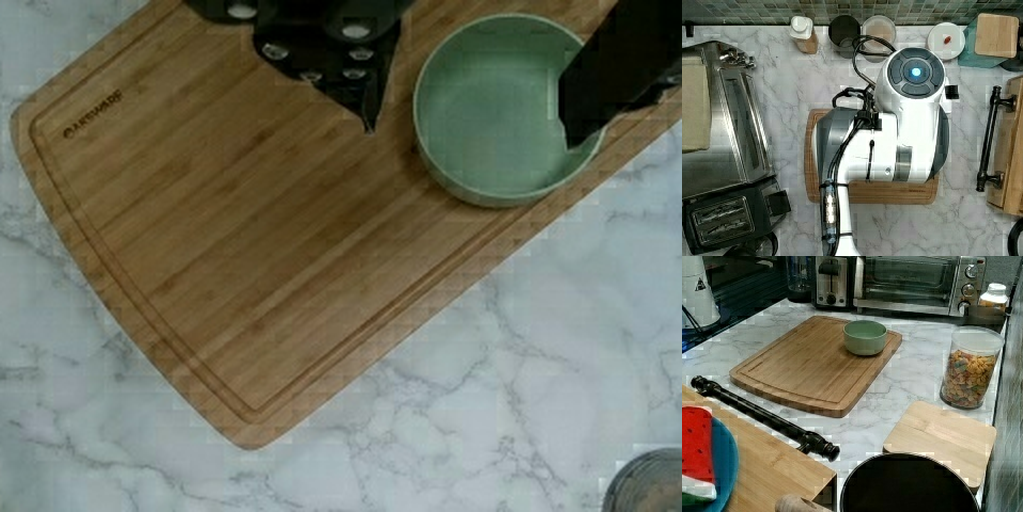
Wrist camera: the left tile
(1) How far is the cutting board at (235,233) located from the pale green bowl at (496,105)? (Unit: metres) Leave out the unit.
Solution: 0.193
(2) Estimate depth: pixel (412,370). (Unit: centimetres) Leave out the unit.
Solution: 44.1
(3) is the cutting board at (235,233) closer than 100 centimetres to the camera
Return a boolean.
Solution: True
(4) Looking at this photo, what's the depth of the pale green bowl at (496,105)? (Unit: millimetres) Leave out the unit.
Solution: 434
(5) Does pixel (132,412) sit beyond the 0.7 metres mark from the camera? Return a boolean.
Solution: False
